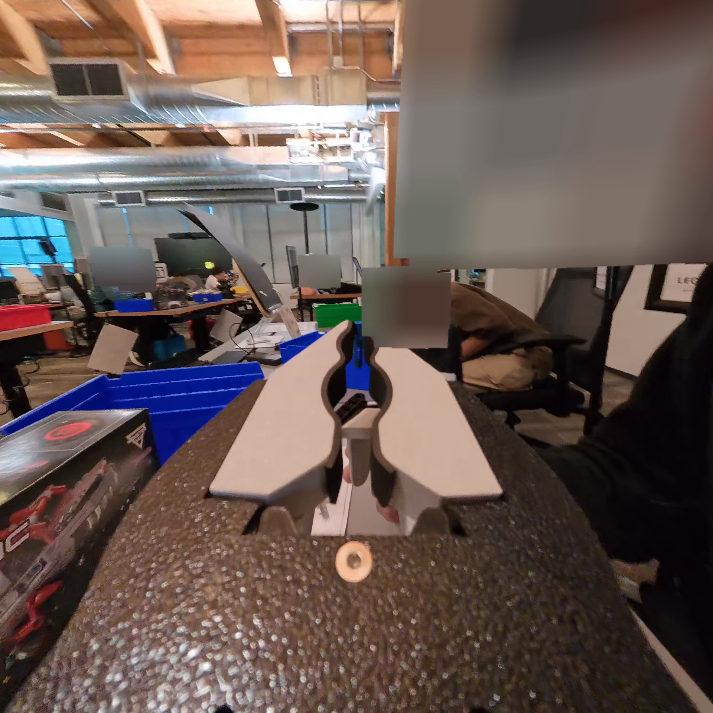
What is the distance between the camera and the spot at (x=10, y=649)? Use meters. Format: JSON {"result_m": 0.2}
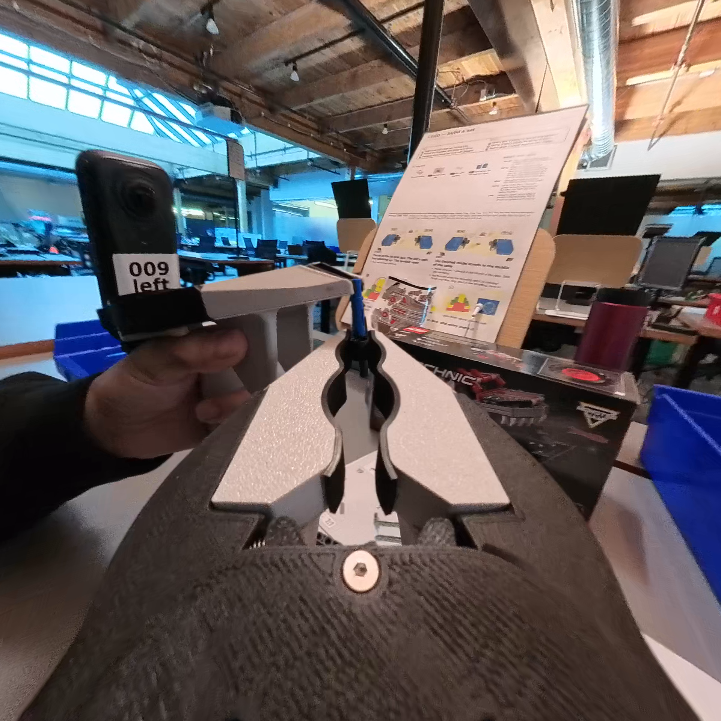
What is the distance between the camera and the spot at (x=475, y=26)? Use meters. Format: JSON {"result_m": 3.4}
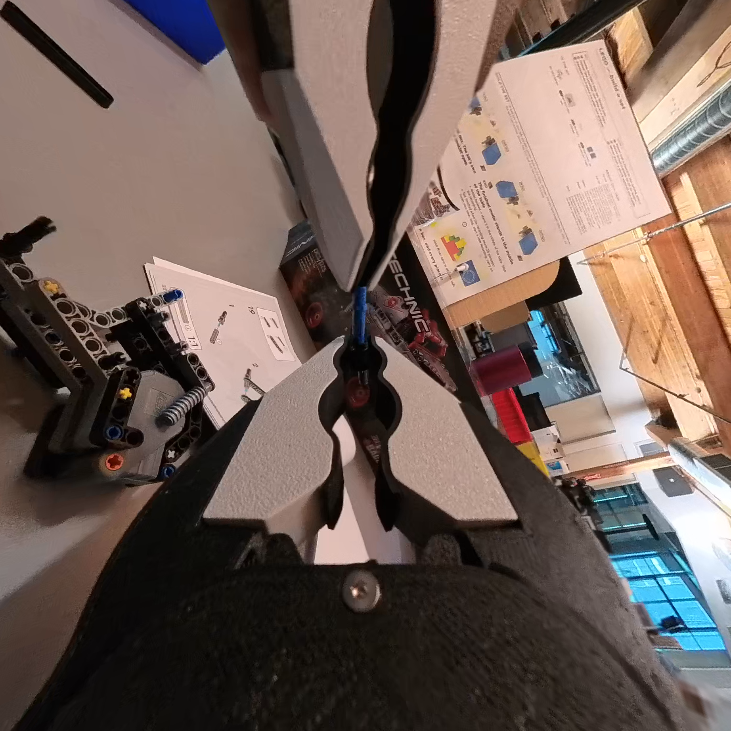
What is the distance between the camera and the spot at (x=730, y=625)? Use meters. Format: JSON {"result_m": 4.8}
